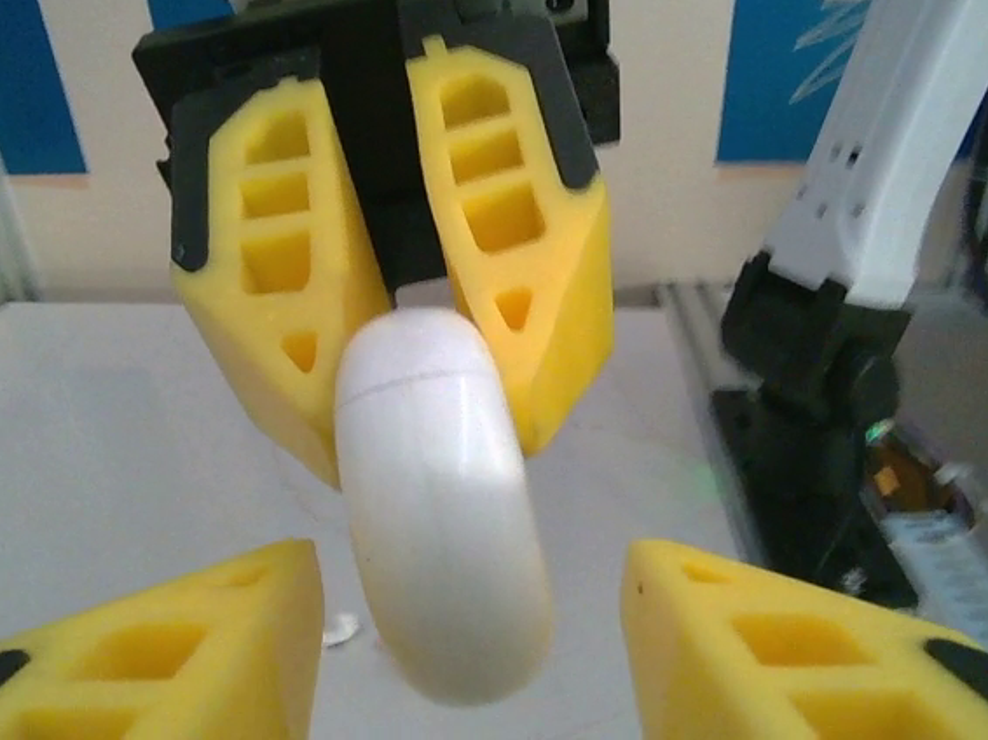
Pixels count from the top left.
How wide does the white disc at x=426, y=463 measure (cm)? Answer in JSON.
=> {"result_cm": 1.9}
Checking: how far is the white disc at x=426, y=463 from my camera right now (cm)? Answer in JSON.
=> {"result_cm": 6.8}
In the real world, how long is the white disc at x=426, y=463 (cm)? Answer in JSON.
=> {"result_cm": 4.3}
